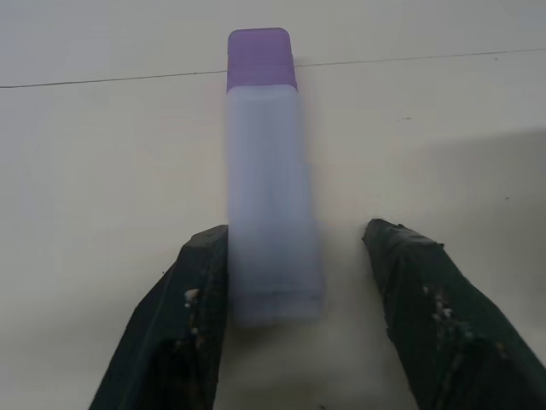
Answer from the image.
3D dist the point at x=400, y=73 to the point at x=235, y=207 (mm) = 97
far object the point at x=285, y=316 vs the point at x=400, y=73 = point at x=400, y=73
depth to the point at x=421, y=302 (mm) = 68
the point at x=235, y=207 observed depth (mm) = 100
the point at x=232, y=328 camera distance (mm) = 87
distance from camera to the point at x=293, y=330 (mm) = 88
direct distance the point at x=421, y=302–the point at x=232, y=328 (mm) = 46
